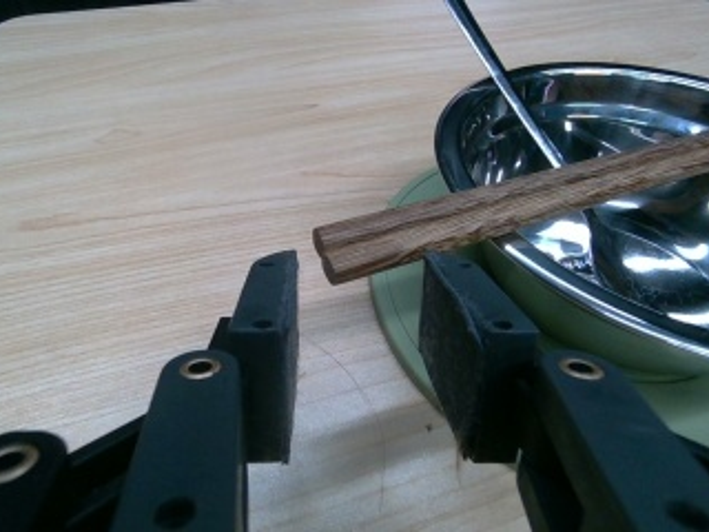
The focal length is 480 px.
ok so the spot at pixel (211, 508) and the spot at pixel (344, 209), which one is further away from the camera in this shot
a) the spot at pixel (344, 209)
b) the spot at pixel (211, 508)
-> a)
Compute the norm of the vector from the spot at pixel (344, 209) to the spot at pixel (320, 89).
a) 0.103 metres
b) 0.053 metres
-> a)
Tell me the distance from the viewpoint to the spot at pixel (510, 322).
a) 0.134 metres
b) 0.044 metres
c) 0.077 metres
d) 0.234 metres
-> c)
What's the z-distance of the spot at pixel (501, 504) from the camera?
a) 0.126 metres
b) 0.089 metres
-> a)
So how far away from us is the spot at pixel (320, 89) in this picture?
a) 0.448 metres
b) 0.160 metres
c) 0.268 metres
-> c)
